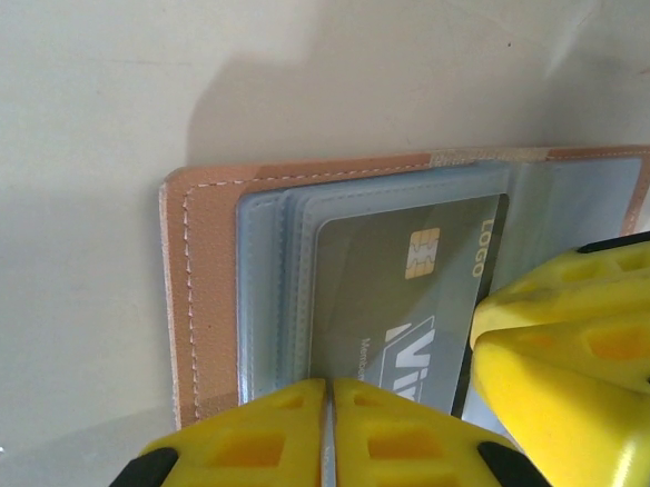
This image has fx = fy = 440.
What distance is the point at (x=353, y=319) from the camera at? 9.1 centimeters
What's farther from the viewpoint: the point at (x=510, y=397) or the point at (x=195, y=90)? the point at (x=510, y=397)
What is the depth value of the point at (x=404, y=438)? 7.2 centimeters
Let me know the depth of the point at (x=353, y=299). 8.9 centimeters
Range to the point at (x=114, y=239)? 7.2 centimeters
